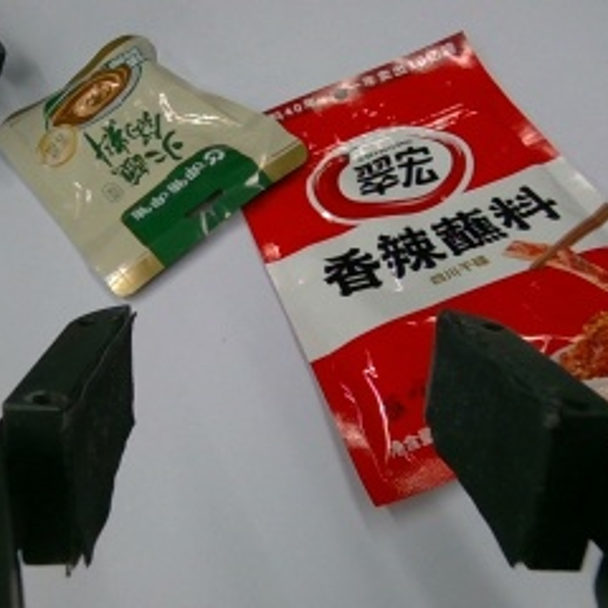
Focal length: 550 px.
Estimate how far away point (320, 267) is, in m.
0.265
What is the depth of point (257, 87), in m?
0.345
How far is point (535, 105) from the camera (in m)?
0.300
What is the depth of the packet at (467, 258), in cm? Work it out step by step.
True size ≈ 15.7 cm
Endpoints: (295, 331), (604, 202)
Apparent size = sqrt((604 - 295)^2 + (331 - 202)^2) = 335 px
Distance = focal length * true size / apparent size = 550 * 15.7 / 335 = 25.8 cm
